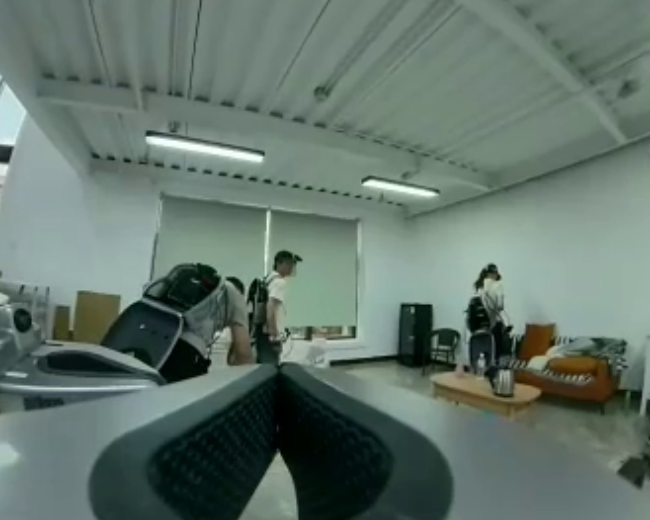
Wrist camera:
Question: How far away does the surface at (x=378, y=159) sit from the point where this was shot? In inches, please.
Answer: 126.6

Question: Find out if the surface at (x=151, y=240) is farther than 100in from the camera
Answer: yes

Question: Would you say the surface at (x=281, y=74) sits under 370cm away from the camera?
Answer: yes

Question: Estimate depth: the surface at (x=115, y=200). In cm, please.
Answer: 366.3

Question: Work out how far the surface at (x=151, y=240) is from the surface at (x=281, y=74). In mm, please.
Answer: 3149

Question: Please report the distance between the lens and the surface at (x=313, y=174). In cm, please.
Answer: 432.6

